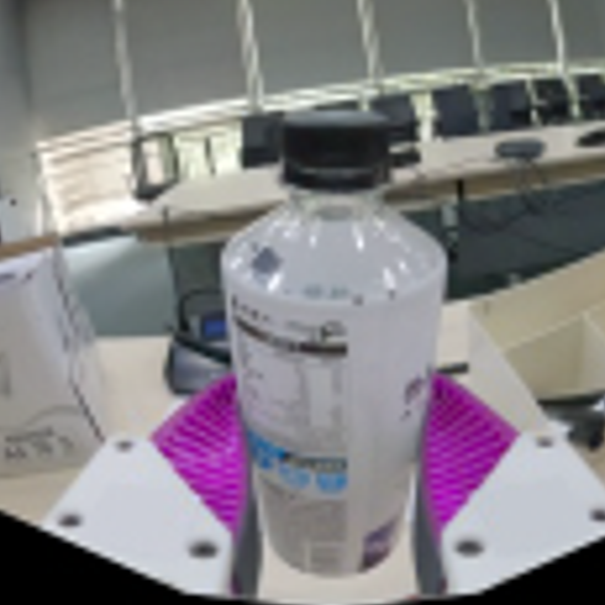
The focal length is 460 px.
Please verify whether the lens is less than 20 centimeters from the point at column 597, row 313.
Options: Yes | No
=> No
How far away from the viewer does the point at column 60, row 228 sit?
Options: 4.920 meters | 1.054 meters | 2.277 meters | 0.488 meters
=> 4.920 meters
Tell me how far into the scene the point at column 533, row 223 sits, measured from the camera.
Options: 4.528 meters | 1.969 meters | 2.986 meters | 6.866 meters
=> 1.969 meters
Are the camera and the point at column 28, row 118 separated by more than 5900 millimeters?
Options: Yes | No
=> No
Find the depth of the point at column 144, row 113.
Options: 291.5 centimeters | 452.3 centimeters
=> 452.3 centimeters
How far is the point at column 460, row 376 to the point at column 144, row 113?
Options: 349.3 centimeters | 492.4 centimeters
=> 492.4 centimeters
